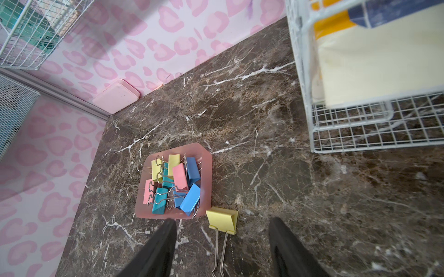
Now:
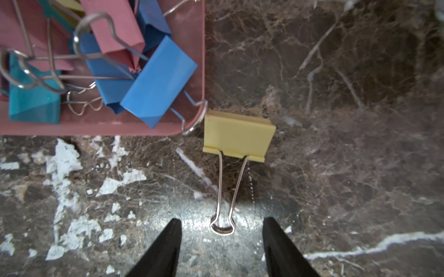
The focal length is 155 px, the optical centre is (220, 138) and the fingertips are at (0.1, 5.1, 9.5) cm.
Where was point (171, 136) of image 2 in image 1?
[199, 220]
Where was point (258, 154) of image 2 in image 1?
[232, 230]
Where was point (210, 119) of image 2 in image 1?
[208, 212]
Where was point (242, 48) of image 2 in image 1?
[226, 178]
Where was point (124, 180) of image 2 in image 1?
[180, 242]
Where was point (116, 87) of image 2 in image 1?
[179, 200]
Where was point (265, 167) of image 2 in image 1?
[238, 238]
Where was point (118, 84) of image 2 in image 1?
[180, 199]
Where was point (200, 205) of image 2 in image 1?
[209, 260]
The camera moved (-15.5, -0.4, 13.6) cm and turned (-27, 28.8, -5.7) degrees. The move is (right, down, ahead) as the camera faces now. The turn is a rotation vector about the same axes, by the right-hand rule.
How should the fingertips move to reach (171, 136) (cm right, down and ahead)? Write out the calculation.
Match in image 1: (199, 220)
Lens distortion: small
Corrected for the turn = (199, 220) rotated by (27, -28.8, 5.7) degrees = (108, 141)
Parallax in x = 108 - 171 = -63 px
Pixels from centre = 108 - 220 = -112 px
Depth = (focal length * move right - pixels from centre * move ahead) / parallax = (155 * (-15.5) - (-112) * 13.6) / (-63) = (-2402.5 - (-1523.2)) / (-63) = -879.3 / (-63) = 14.0 cm
Right of the camera = (x - centre x) * depth / focal length = (171 - 220) * 14.0 / 155 = -4.4 cm
Down from the camera = (y - centre y) * depth / focal length = (136 - 138) * 14.0 / 155 = -0.2 cm
Offset = (right, down, depth) - fingertips = (-4.4, -0.2, 14.0) - (0.1, 5.1, 9.5) = (-4.5, -5.3, 4.5) cm
Would closing now pinch that exact spot? no
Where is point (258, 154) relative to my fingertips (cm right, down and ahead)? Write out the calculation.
Match in image 1: (232, 230)
Lens distortion: small
Corrected for the turn = (232, 230) rotated by (27, -28.8, 5.7) degrees = (147, 148)
Parallax in x = 147 - 258 = -111 px
Pixels from centre = 147 - 220 = -73 px
Depth = (focal length * move right - pixels from centre * move ahead) / parallax = (155 * (-15.5) - (-73) * 13.6) / (-111) = (-2402.5 - (-992.8)) / (-111) = -1409.7 / (-111) = 12.7 cm
Right of the camera = (x - centre x) * depth / focal length = (258 - 220) * 12.7 / 155 = 3.1 cm
Down from the camera = (y - centre y) * depth / focal length = (154 - 138) * 12.7 / 155 = 1.3 cm
Offset = (right, down, depth) - fingertips = (3.1, 1.3, 12.7) - (0.1, 5.1, 9.5) = (3.0, -3.8, 3.2) cm
Would closing now pinch that exact spot? no
